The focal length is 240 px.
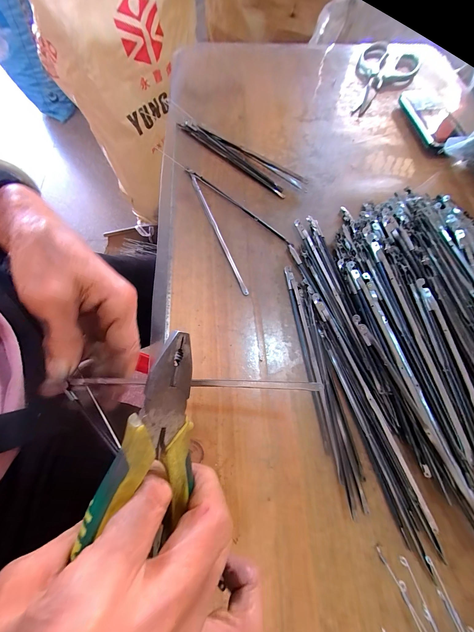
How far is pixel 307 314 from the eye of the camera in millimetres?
229

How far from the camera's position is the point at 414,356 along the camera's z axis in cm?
19.2

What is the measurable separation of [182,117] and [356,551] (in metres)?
0.49

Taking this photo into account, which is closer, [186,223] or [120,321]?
[120,321]

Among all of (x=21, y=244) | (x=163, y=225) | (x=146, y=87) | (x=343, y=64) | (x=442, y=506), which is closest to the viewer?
(x=21, y=244)

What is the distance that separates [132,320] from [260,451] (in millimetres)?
141

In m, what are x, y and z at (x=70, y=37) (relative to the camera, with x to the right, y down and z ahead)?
(-0.336, -0.561, 0.482)

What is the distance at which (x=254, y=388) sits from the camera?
20.5 cm

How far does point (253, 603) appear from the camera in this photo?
4.44 inches

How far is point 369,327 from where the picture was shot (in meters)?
0.21

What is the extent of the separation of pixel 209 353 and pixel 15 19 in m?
1.85

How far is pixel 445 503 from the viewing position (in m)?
0.18

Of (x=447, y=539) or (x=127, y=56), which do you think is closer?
(x=447, y=539)

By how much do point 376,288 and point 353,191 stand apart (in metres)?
0.16

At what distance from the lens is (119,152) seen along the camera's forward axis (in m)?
0.69

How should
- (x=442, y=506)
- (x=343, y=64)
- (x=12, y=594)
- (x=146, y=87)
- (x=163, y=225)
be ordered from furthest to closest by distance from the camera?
1. (x=146, y=87)
2. (x=343, y=64)
3. (x=163, y=225)
4. (x=442, y=506)
5. (x=12, y=594)

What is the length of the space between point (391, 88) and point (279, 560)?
63.2cm

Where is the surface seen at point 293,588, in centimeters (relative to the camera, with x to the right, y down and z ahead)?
(3.8, 18.0, 15.8)

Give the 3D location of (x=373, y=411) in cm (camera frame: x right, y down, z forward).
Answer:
(11.0, 7.7, 19.4)

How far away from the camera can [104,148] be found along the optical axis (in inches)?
28.50

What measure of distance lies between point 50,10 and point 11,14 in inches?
45.08

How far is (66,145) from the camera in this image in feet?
4.45
